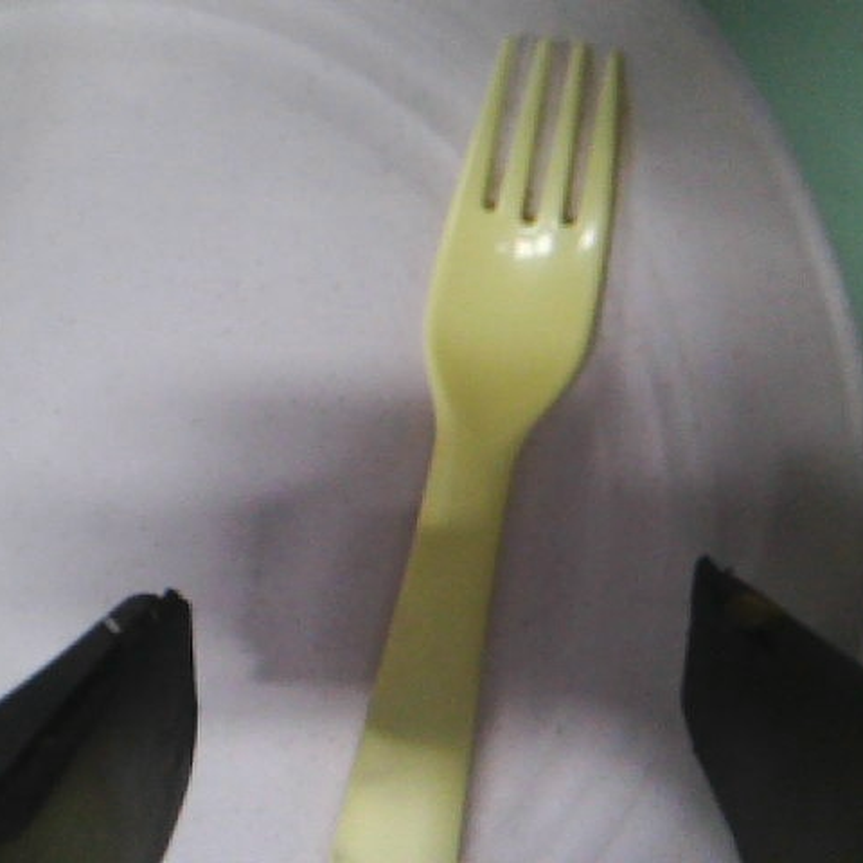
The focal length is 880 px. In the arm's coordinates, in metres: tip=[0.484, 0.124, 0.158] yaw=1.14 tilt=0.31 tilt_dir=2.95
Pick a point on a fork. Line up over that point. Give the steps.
Fork: pixel (520, 268)
Spot straight below the gripper: (448, 608)
Error right in the image ≈ 0.012 m
Error up in the image ≈ 0.052 m
Image right, in the arm's axes = (cos(yaw), sin(yaw)) = (cos(1.14), sin(1.14)) = (0.418, 0.909)
Image up, in the arm's axes = (-sin(yaw), cos(yaw)) = (-0.909, 0.418)
Move = error right · image right + error up · image up = 0.012 · (0.418, 0.909) + 0.052 · (-0.909, 0.418) = (-0.042, 0.033) m
New position = tip + move = (0.484, 0.124) + (-0.042, 0.033) = (0.442, 0.157) m
Distance to move = √((-0.042)² + 0.033²) = 0.053 m
Lined up to begin with (within 0.02 m)? 0.053 ≥ 0.02, so no
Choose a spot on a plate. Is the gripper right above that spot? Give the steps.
Plate: pixel (137, 367)
Spot straight below the gripper: (448, 608)
Error right in the image ≈ -0.050 m
Error up in the image ≈ 0.039 m
Image right, in the arm's axes = (cos(yaw), sin(yaw)) = (cos(1.14), sin(1.14)) = (0.418, 0.909)
Image up, in the arm's axes = (-sin(yaw), cos(yaw)) = (-0.909, 0.418)
Move = error right · image right + error up · image up = -0.050 · (0.418, 0.909) + 0.039 · (-0.909, 0.418) = (-0.056, -0.029) m
New position = tip + move = (0.484, 0.124) + (-0.056, -0.029) = (0.428, 0.095) m
Distance to move = √((-0.056)² + (-0.029)²) = 0.063 m
Lined up (within 0.02 m)? 0.063 ≥ 0.02, so no
